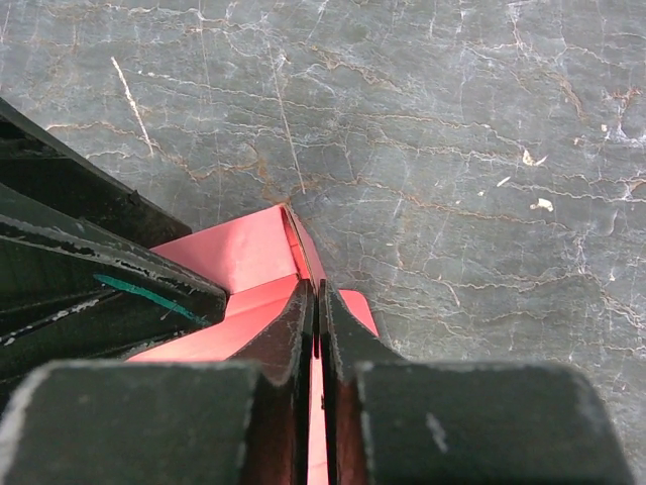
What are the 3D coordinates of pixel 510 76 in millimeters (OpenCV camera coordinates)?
(101, -89, 209)

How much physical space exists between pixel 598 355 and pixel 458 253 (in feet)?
0.261

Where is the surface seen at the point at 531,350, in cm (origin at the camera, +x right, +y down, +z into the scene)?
(10.1, 5.1, 18.7)

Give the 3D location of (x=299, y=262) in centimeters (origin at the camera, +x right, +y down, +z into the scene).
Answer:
(-0.7, 0.6, 13.1)

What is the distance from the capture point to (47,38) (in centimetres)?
23.8

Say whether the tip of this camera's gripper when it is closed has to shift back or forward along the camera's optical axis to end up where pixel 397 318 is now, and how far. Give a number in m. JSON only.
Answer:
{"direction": "forward", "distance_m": 0.046}

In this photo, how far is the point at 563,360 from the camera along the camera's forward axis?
0.608 feet

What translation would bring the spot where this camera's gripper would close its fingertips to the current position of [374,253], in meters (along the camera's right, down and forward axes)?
(0.030, -0.013, 0.052)

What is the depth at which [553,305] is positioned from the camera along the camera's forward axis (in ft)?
0.622

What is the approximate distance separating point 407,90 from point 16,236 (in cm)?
19.1

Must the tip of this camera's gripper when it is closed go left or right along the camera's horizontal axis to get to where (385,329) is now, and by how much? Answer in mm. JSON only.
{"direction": "right", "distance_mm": 34}

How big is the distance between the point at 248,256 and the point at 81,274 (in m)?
0.047

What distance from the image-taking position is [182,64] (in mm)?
227

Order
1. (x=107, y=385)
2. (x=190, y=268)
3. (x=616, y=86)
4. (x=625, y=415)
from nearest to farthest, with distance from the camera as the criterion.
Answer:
(x=107, y=385)
(x=190, y=268)
(x=625, y=415)
(x=616, y=86)

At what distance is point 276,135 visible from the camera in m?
0.215

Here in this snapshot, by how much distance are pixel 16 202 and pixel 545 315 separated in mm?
207

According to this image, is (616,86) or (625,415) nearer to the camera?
(625,415)

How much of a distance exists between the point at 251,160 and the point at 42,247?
0.466 feet

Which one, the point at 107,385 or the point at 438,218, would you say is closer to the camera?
the point at 107,385

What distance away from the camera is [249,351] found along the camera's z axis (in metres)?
0.085

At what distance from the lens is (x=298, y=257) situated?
13.0 centimetres

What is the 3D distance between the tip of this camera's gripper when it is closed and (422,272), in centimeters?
7.2

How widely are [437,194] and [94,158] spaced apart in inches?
7.54

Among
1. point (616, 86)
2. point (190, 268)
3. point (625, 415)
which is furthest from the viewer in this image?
point (616, 86)

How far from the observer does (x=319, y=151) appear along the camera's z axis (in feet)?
0.695

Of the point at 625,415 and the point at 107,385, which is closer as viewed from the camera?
the point at 107,385

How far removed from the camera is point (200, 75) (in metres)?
0.225
